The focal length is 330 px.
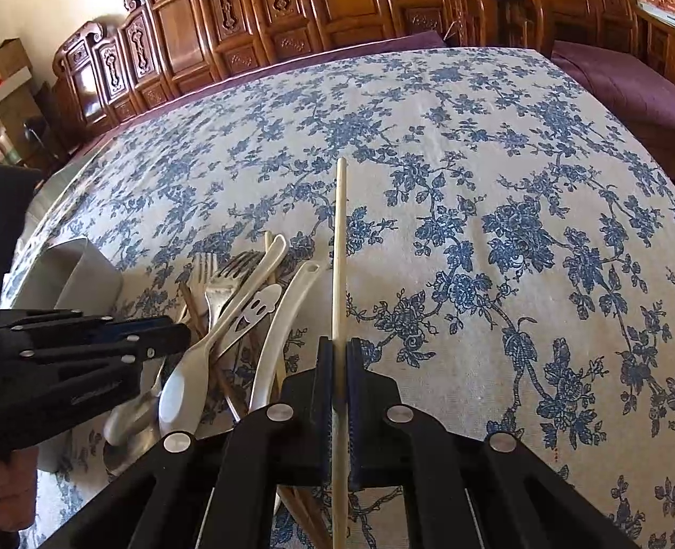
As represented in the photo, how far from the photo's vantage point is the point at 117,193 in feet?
1.323

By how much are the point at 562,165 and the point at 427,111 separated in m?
0.157

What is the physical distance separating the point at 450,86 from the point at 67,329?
454 millimetres

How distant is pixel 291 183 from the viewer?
28.4cm

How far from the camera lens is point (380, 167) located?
0.876 feet

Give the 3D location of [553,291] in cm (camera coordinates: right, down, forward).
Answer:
(12.5, 1.1, 16.1)

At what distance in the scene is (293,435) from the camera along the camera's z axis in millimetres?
74

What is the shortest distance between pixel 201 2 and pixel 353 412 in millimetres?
1497

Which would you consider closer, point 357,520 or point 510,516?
point 510,516

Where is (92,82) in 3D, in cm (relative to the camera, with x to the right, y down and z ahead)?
(-130.8, -100.7, 115.5)

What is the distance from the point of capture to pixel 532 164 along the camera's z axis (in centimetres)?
22.9

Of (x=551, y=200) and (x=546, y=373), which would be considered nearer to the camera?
(x=546, y=373)

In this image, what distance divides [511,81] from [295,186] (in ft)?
1.064

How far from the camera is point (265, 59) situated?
1050 millimetres

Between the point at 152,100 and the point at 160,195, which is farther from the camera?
the point at 152,100

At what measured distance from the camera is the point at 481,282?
0.583 feet

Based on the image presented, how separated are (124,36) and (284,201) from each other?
159.9 centimetres

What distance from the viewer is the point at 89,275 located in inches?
8.66

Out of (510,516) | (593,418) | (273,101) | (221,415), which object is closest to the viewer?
(510,516)

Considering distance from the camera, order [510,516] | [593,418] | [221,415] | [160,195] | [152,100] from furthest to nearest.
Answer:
[152,100] → [160,195] → [221,415] → [593,418] → [510,516]

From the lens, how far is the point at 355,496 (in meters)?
0.126

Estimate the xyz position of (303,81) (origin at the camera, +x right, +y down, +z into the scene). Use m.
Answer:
(-0.055, -0.310, 0.465)

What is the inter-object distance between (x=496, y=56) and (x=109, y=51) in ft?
5.557
